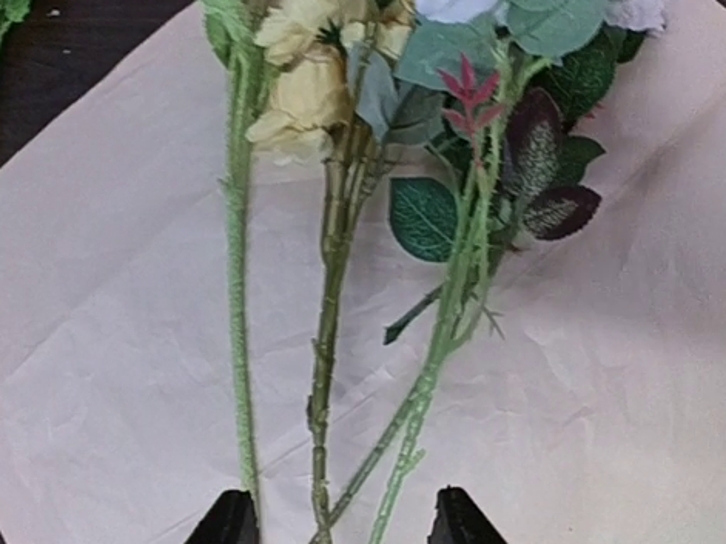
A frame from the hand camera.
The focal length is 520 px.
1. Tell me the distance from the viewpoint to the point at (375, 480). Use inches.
about 9.0 in
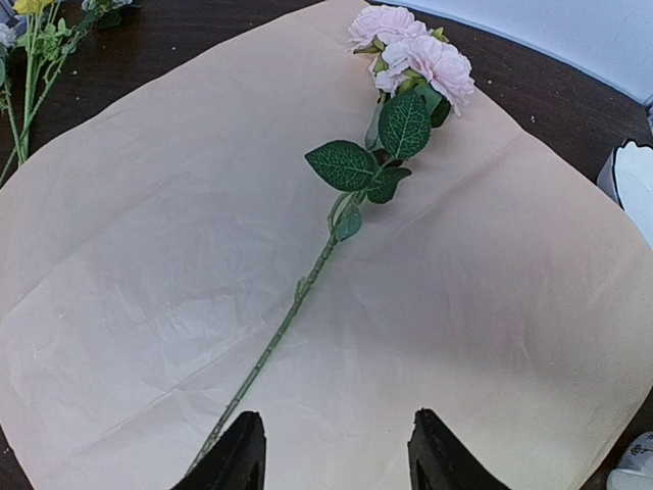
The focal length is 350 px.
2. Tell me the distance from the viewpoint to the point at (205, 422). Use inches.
about 8.0 in
